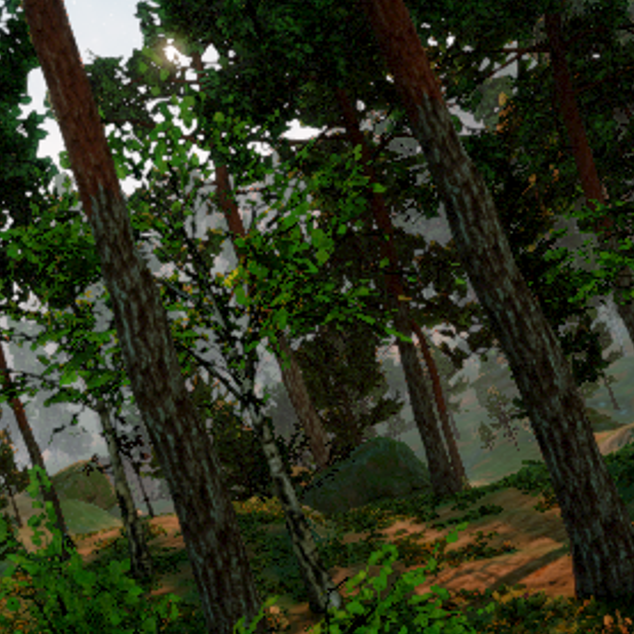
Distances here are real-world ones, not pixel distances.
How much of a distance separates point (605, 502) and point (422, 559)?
6.46 metres

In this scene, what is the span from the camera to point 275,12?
16212 mm

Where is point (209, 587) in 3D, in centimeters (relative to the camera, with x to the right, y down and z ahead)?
(-172, 418, 1112)

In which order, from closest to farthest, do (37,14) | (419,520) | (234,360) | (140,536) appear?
(37,14)
(234,360)
(140,536)
(419,520)

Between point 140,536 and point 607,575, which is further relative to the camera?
point 140,536

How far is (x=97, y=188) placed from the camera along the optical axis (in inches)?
453

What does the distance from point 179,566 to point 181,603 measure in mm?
3735

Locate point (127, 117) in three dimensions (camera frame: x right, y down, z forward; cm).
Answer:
(-1461, -1503, 5394)

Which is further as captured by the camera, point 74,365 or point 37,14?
point 74,365

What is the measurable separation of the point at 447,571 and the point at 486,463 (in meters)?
69.1

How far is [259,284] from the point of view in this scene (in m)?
13.8

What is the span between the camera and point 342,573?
19325mm

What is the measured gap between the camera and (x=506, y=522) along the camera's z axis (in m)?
20.5

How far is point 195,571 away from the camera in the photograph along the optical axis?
1122 centimetres

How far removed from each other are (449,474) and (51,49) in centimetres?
2163

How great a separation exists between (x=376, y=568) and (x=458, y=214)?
387 inches

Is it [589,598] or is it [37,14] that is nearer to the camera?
[37,14]

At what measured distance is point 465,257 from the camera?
44.1 ft

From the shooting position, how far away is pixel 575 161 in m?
34.0

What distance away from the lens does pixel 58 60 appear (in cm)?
1176

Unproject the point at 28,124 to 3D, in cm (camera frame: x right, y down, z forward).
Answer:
(-982, -650, 2359)

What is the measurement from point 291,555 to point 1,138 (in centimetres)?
1644

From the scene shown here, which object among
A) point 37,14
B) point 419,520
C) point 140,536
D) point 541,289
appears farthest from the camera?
point 541,289
